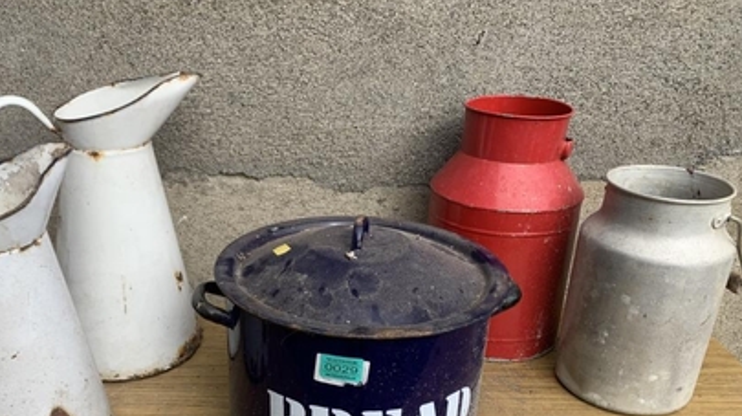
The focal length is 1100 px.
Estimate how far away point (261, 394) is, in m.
1.186
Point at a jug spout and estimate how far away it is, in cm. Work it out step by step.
Location: (121, 112)
Endpoints: (61, 132), (198, 77)
Apparent size = sqrt((198 - 61)^2 + (132 - 77)^2) = 148 px
True size ≈ 17.4 cm
Depth = focal length * true size / apparent size = 1100 * 17.4 / 148 = 129.3 cm
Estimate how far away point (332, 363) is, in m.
1.120
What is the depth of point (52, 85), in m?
1.497
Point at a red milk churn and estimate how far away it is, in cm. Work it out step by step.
Location: (515, 209)
Endpoints: (504, 96), (530, 356)
Apparent size = sqrt((530 - 504)^2 + (356 - 96)^2) = 261 px
True size ≈ 32.5 cm
Depth = focal length * true size / apparent size = 1100 * 32.5 / 261 = 137.0 cm
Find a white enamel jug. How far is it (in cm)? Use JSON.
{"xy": [2, 334], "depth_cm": 114.3}
